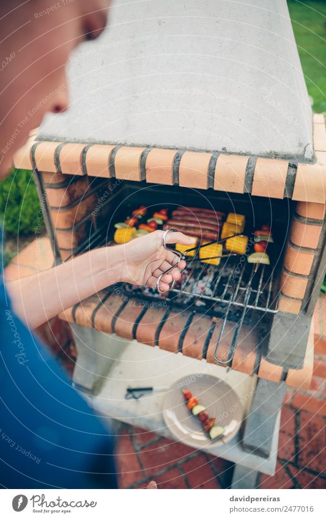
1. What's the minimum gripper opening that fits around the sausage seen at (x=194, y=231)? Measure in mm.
~24 millimetres.
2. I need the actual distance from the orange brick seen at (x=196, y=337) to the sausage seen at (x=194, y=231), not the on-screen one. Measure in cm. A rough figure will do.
~29 centimetres.
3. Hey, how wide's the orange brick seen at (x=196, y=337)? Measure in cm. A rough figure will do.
~5 centimetres.
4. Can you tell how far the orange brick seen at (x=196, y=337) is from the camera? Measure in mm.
~1020 millimetres.
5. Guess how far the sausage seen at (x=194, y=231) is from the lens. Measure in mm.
~1133 millimetres.
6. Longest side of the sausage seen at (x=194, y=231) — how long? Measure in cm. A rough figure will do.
~15 centimetres.
